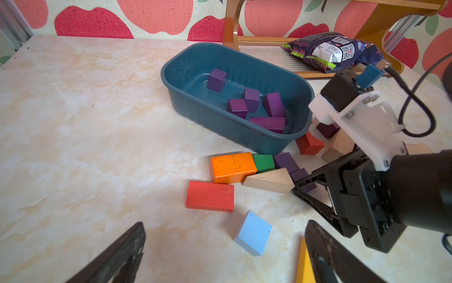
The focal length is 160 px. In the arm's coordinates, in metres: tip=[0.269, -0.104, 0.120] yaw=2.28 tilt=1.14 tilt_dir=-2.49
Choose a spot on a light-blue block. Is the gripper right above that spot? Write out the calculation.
Light-blue block: at (253, 234)
Spot straight below the gripper: (211, 248)
Offset right in the image: about 0.043 m
Offset up in the image: about 0.010 m
Image right, in the arm's axes = (cos(yaw), sin(yaw)) = (cos(2.28), sin(2.28)) = (-0.651, 0.759)
Image up, in the arm's axes = (-sin(yaw), cos(yaw)) = (-0.759, -0.651)
Move = offset right * image right + offset up * image up = 0.043 * (-0.651, 0.759) + 0.010 * (-0.759, -0.651) = (-0.036, 0.026) m
Goal = tip + move = (0.269, -0.104) + (-0.036, 0.026) = (0.233, -0.078) m
Length of the move = sqrt((-0.036)^2 + 0.026^2) = 0.044 m
Lined up (within 0.02 m)? 0.044 >= 0.02, so no
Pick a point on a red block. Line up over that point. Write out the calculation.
Red block: at (207, 196)
Spot straight below the gripper: (211, 248)
Offset right in the image: about -0.007 m
Offset up in the image: about 0.051 m
Image right, in the arm's axes = (cos(yaw), sin(yaw)) = (cos(2.28), sin(2.28)) = (-0.651, 0.759)
Image up, in the arm's axes = (-sin(yaw), cos(yaw)) = (-0.759, -0.651)
Move = offset right * image right + offset up * image up = -0.007 * (-0.651, 0.759) + 0.051 * (-0.759, -0.651) = (-0.034, -0.039) m
Goal = tip + move = (0.269, -0.104) + (-0.034, -0.039) = (0.235, -0.143) m
Length of the move = sqrt((-0.034)^2 + (-0.039)^2) = 0.052 m
Lined up to begin with (within 0.02 m)? 0.052 >= 0.02, so no
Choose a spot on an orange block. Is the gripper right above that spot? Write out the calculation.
Orange block: at (231, 168)
Spot straight below the gripper: (211, 248)
Offset right in the image: about 0.021 m
Offset up in the image: about 0.081 m
Image right, in the arm's axes = (cos(yaw), sin(yaw)) = (cos(2.28), sin(2.28)) = (-0.651, 0.759)
Image up, in the arm's axes = (-sin(yaw), cos(yaw)) = (-0.759, -0.651)
Move = offset right * image right + offset up * image up = 0.021 * (-0.651, 0.759) + 0.081 * (-0.759, -0.651) = (-0.075, -0.037) m
Goal = tip + move = (0.269, -0.104) + (-0.075, -0.037) = (0.194, -0.141) m
Length of the move = sqrt((-0.075)^2 + (-0.037)^2) = 0.084 m
Lined up (within 0.02 m)? 0.084 >= 0.02, so no
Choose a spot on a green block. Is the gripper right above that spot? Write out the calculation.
Green block: at (264, 162)
Spot straight below the gripper: (211, 248)
Offset right in the image: about 0.074 m
Offset up in the image: about 0.100 m
Image right, in the arm's axes = (cos(yaw), sin(yaw)) = (cos(2.28), sin(2.28)) = (-0.651, 0.759)
Image up, in the arm's axes = (-sin(yaw), cos(yaw)) = (-0.759, -0.651)
Move = offset right * image right + offset up * image up = 0.074 * (-0.651, 0.759) + 0.100 * (-0.759, -0.651) = (-0.124, -0.009) m
Goal = tip + move = (0.269, -0.104) + (-0.124, -0.009) = (0.145, -0.113) m
Length of the move = sqrt((-0.124)^2 + (-0.009)^2) = 0.124 m
Lined up (within 0.02 m)? 0.124 >= 0.02, so no
